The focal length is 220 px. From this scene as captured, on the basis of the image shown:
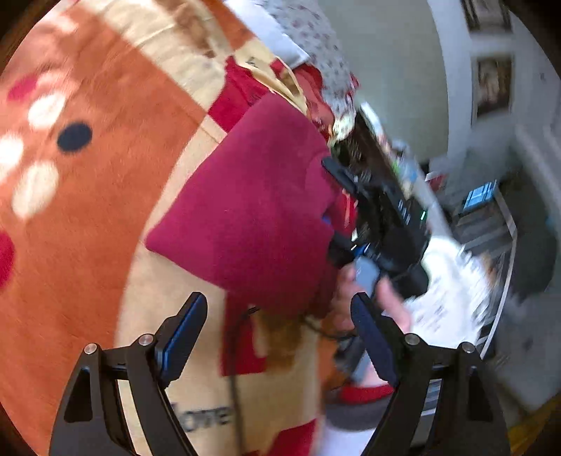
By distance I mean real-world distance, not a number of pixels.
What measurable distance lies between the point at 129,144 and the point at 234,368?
204 millimetres

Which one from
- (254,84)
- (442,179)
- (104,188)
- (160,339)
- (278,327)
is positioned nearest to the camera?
(160,339)

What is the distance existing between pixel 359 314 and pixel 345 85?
1.16 meters

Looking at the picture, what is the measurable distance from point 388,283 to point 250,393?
0.567ft

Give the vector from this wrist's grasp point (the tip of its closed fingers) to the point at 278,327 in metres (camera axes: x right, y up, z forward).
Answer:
(0.000, -0.065, 0.088)

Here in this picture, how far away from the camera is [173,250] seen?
140 mm

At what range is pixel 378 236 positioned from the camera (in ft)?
0.69

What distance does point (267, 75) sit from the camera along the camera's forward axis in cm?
39.5

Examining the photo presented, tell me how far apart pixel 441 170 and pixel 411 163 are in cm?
81.4

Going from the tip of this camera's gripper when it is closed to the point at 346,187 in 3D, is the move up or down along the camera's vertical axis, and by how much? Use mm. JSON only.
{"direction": "up", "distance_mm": 82}

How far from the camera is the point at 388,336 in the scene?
0.07 m

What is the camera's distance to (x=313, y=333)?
278mm

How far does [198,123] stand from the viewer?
18.8 centimetres

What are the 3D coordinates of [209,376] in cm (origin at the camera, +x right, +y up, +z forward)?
(-5.2, -10.7, 13.2)

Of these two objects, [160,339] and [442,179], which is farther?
[442,179]

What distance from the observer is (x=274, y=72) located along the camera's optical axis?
41.2cm

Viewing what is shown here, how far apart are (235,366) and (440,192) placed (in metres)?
3.06

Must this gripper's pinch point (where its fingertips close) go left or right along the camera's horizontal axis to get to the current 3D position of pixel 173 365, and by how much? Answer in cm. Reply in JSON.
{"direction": "left", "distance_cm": 4.1}

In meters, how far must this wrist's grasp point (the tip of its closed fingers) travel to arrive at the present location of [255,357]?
0.09

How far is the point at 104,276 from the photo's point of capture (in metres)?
0.10

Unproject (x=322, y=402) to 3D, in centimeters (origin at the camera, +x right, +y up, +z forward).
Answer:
(6.2, -23.7, 23.3)

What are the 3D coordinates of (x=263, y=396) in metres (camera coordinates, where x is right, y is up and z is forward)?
(-0.014, -0.153, 0.163)

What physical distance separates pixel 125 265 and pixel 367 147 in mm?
1405

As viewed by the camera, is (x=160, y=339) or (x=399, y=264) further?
(x=399, y=264)

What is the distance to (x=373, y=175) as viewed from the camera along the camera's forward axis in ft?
3.79

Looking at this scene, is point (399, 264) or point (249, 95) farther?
point (249, 95)

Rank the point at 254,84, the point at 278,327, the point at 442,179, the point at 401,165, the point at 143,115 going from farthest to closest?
the point at 442,179 > the point at 401,165 > the point at 254,84 > the point at 278,327 > the point at 143,115
